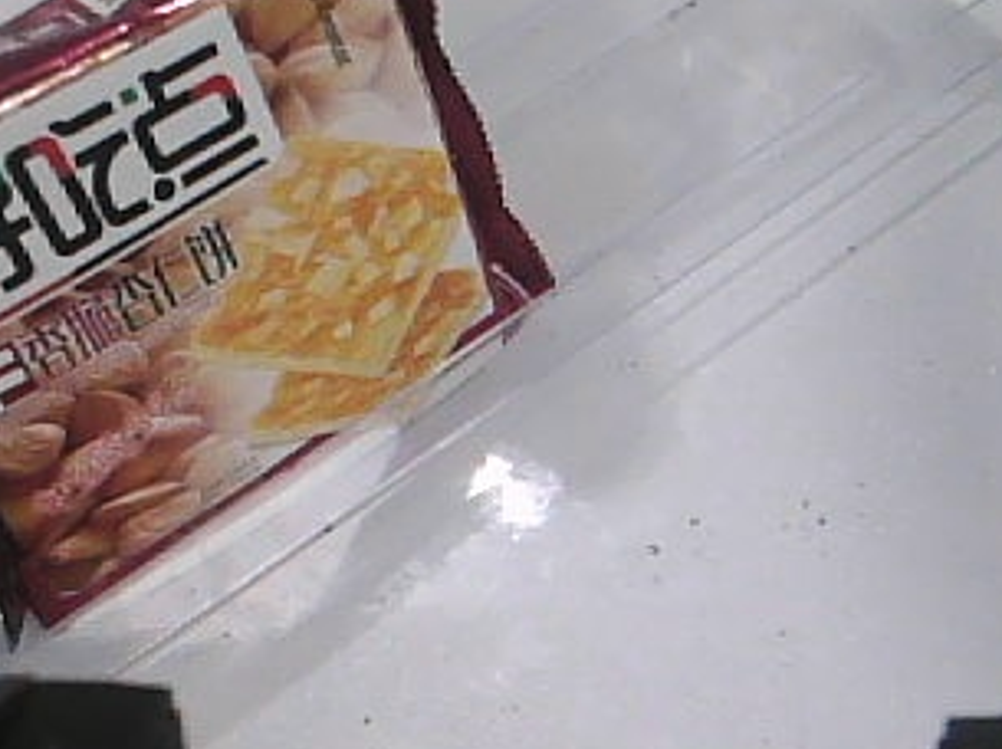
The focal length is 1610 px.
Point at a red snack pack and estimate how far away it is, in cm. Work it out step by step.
Location: (162, 231)
Opposite edges: (40, 4), (291, 465)
Size in pixels = sqrt((291 - 40)^2 + (465 - 4)^2) = 525 px
Actual size: about 11.3 cm
Distance = focal length * actual size / size in pixels = 1610 * 11.3 / 525 = 34.7 cm
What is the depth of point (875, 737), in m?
0.36
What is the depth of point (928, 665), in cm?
36.5
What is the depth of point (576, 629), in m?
0.37
